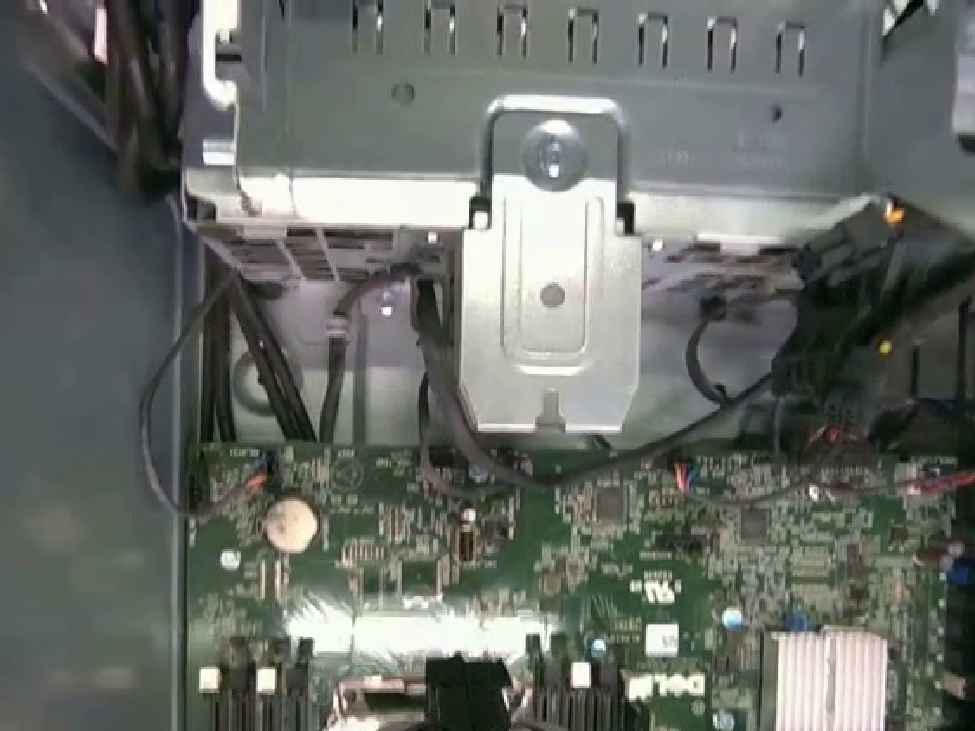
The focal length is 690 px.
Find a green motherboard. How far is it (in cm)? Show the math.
Pixel: (707, 601)
Opposite edges: (187, 606), (940, 658)
Apparent span = sqrt((940 - 187)^2 + (658 - 606)^2) = 755 px
Real span ≈ 30.4 cm
Distance = focal length * real span / apparent span = 690 * 30.4 / 755 = 27.8 cm
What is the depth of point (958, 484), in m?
0.274
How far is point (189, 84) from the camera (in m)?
0.172
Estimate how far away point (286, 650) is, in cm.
26.5
